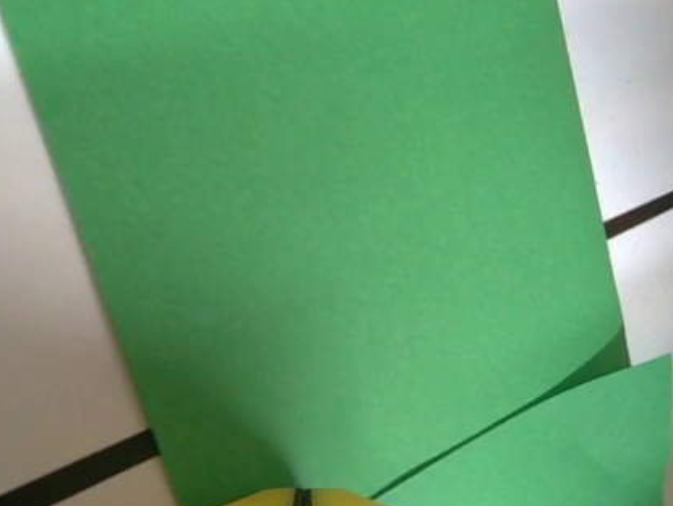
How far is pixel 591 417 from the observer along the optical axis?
0.13 metres

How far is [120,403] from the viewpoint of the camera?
80 millimetres

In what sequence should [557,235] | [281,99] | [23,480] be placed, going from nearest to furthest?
[23,480] < [281,99] < [557,235]

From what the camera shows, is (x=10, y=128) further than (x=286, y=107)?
No

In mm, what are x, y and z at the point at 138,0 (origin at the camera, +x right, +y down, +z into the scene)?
(-26, -33, 84)

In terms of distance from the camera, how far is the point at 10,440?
0.238 feet

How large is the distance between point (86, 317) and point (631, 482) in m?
0.12

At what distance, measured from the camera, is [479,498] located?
4.51 inches

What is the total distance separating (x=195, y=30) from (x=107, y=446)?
0.06 m

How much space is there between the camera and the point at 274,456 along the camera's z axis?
0.09 metres

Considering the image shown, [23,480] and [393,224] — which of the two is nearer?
[23,480]

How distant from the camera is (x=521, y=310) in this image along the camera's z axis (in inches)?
4.87

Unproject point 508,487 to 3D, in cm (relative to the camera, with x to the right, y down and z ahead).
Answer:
(3.2, 4.3, 11.9)

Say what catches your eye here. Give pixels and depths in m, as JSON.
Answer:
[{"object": "paper", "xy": [310, 184], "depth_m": 0.098}]

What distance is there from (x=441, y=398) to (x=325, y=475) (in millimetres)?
26

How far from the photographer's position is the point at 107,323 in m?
0.08

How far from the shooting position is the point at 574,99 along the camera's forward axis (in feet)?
0.44
